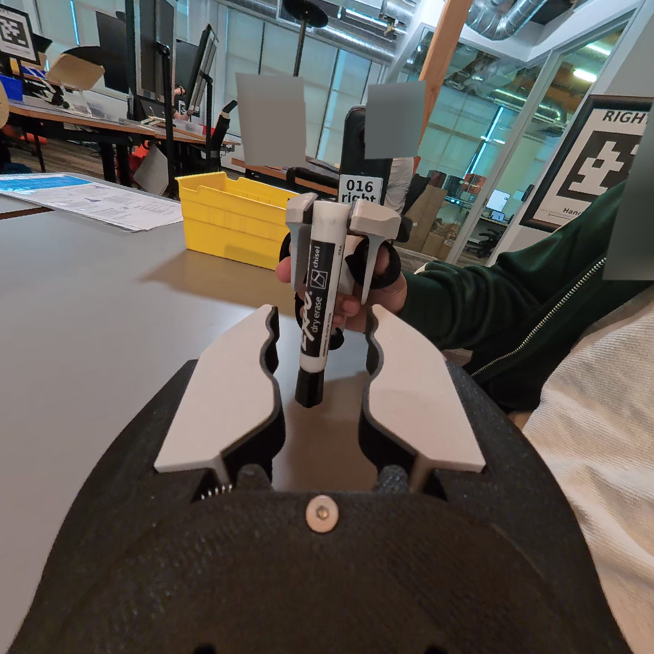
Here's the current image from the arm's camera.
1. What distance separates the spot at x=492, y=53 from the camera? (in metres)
Around 3.196 m.
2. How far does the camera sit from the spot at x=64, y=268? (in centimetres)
Approximately 31.1 cm.
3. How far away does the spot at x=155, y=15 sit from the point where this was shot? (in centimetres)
The camera is 88.8 cm from the spot at x=155, y=15.
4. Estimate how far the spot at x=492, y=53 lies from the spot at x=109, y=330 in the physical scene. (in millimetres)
Roughly 4834 mm.
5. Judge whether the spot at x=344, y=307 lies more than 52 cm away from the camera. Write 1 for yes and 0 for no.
0
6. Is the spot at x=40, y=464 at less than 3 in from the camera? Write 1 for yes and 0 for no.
0
